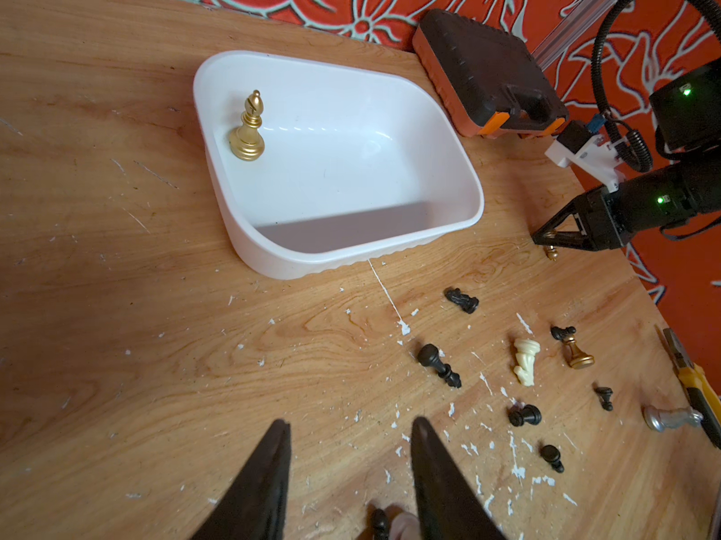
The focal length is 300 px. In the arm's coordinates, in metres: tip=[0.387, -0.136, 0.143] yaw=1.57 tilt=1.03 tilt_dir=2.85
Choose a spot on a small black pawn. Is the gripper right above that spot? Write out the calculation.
Small black pawn: pixel (430, 355)
Where the gripper would land: (264, 434)
Gap right in the image ≈ 0.130 m
Gap up in the image ≈ 0.056 m
Image right, in the arm's axes = (cos(yaw), sin(yaw)) = (cos(1.57), sin(1.57)) = (0.001, 1.000)
Image up, in the arm's axes = (-sin(yaw), cos(yaw)) = (-1.000, 0.001)
Move = gap right · image right + gap up · image up = 0.130 · (0.001, 1.000) + 0.056 · (-1.000, 0.001) = (-0.056, 0.130) m
Goal = tip + move = (0.387, -0.136) + (-0.056, 0.130) = (0.331, -0.006) m
Length of the move = √((-0.056)² + 0.130²) = 0.142 m
Lined up (within 0.02 m)? 0.142 ≥ 0.02, so no
